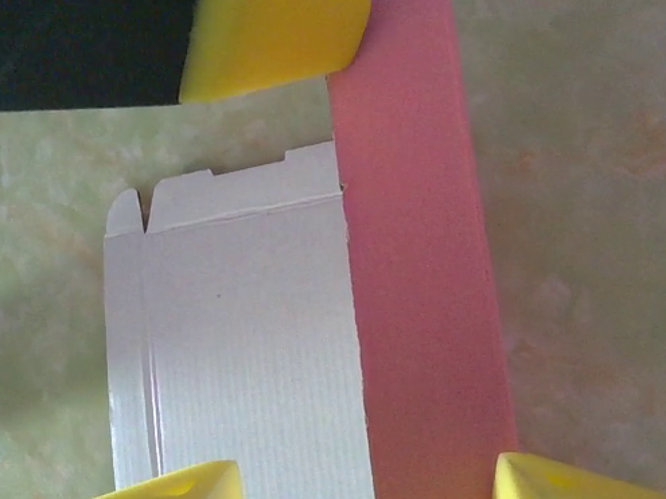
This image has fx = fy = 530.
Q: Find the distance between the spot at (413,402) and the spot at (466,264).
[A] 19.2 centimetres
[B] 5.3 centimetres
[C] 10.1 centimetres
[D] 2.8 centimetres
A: D
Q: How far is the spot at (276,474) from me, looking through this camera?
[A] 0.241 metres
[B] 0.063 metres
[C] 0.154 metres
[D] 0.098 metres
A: A
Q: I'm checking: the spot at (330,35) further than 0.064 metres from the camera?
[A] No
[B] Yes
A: B
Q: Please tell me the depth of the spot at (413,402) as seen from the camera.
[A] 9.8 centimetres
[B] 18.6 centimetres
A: A
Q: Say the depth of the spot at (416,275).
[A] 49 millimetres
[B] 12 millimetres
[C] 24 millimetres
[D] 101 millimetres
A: D
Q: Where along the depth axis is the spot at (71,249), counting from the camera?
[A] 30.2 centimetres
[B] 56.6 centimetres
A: A
